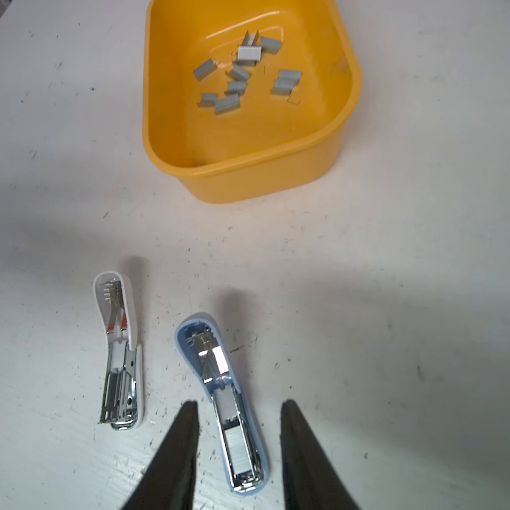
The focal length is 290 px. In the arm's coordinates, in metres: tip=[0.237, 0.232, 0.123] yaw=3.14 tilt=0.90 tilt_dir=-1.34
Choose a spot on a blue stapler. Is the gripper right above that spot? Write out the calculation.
Blue stapler: at (216, 353)
Going straight down, the gripper lands at: (284, 396)
Offset right in the image ≈ -0.038 m
Offset up in the image ≈ 0.026 m
Image right, in the arm's axes = (cos(yaw), sin(yaw)) = (cos(3.14), sin(3.14)) = (-1.000, 0.002)
Image up, in the arm's axes = (-sin(yaw), cos(yaw)) = (-0.002, -1.000)
Move = offset right × image right + offset up × image up = -0.038 × (-1.000, 0.002) + 0.026 × (-0.002, -1.000) = (0.038, -0.026) m
Goal = tip + move = (0.237, 0.232) + (0.038, -0.026) = (0.275, 0.206) m
Length of the move = √(0.038² + (-0.026)²) = 0.046 m
Lined up (within 0.02 m)? 0.046 ≥ 0.02, so no
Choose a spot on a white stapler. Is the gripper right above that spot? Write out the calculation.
White stapler: at (121, 344)
Going straight down, the gripper lands at: (284, 396)
Offset right in the image ≈ -0.121 m
Offset up in the image ≈ 0.035 m
Image right, in the arm's axes = (cos(yaw), sin(yaw)) = (cos(3.14), sin(3.14)) = (-1.000, 0.002)
Image up, in the arm's axes = (-sin(yaw), cos(yaw)) = (-0.002, -1.000)
Move = offset right × image right + offset up × image up = -0.121 × (-1.000, 0.002) + 0.035 × (-0.002, -1.000) = (0.121, -0.035) m
Goal = tip + move = (0.237, 0.232) + (0.121, -0.035) = (0.358, 0.197) m
Length of the move = √(0.121² + (-0.035)²) = 0.126 m
Lined up (within 0.02 m)? 0.126 ≥ 0.02, so no
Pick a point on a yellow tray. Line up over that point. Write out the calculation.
Yellow tray: at (252, 181)
Going straight down, the gripper lands at: (284, 396)
Offset right in the image ≈ -0.009 m
Offset up in the image ≈ 0.142 m
Image right, in the arm's axes = (cos(yaw), sin(yaw)) = (cos(3.14), sin(3.14)) = (-1.000, 0.002)
Image up, in the arm's axes = (-sin(yaw), cos(yaw)) = (-0.002, -1.000)
Move = offset right × image right + offset up × image up = -0.009 × (-1.000, 0.002) + 0.142 × (-0.002, -1.000) = (0.009, -0.142) m
Goal = tip + move = (0.237, 0.232) + (0.009, -0.142) = (0.246, 0.090) m
Length of the move = √(0.009² + (-0.142)²) = 0.142 m
Lined up before moving (within 0.02 m)? 0.142 ≥ 0.02, so no
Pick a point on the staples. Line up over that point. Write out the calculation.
Staples: at (240, 75)
Going straight down, the gripper lands at: (284, 396)
Offset right in the image ≈ -0.023 m
Offset up in the image ≈ 0.291 m
Image right, in the arm's axes = (cos(yaw), sin(yaw)) = (cos(3.14), sin(3.14)) = (-1.000, 0.002)
Image up, in the arm's axes = (-sin(yaw), cos(yaw)) = (-0.002, -1.000)
Move = offset right × image right + offset up × image up = -0.023 × (-1.000, 0.002) + 0.291 × (-0.002, -1.000) = (0.022, -0.291) m
Goal = tip + move = (0.237, 0.232) + (0.022, -0.291) = (0.259, -0.059) m
Length of the move = √(0.022² + (-0.291)²) = 0.292 m
Lined up before moving (within 0.02 m)? 0.292 ≥ 0.02, so no
